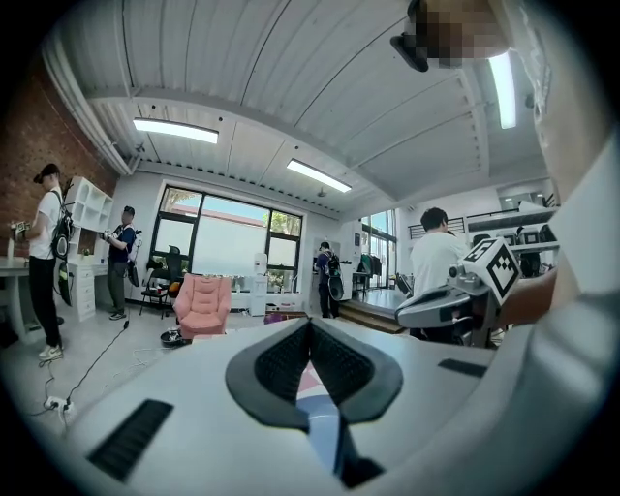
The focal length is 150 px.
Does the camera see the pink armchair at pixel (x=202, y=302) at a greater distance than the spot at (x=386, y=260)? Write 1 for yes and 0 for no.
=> 0
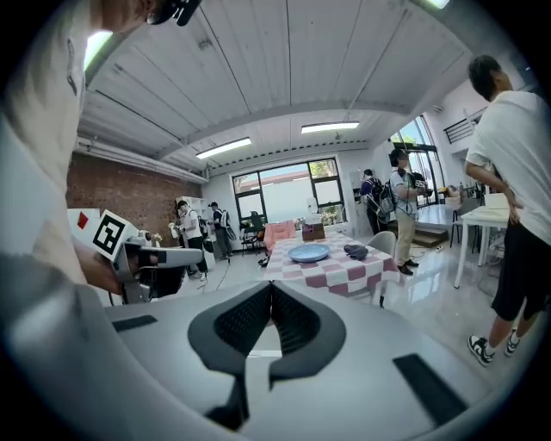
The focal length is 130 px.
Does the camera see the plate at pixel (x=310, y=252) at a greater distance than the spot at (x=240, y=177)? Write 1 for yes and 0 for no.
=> 0
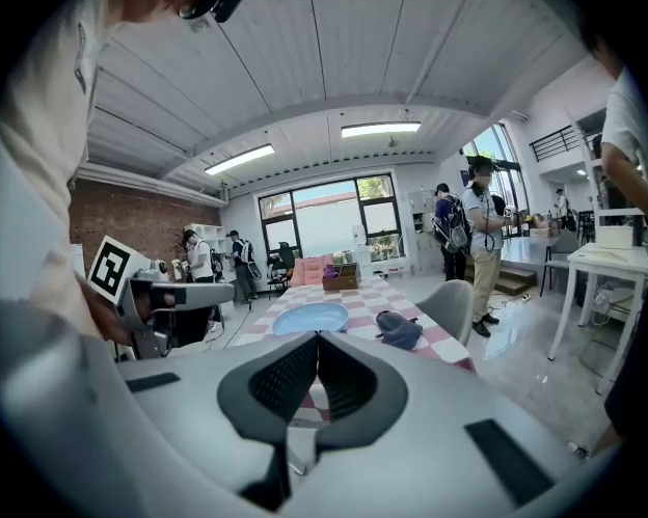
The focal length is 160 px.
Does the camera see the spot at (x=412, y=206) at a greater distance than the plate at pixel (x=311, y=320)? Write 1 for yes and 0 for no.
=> 1
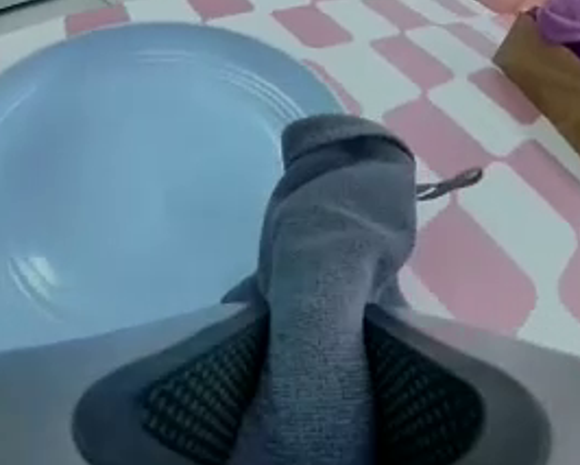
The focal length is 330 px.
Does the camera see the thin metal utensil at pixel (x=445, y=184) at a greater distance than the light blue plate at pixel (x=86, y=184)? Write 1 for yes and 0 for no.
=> 1
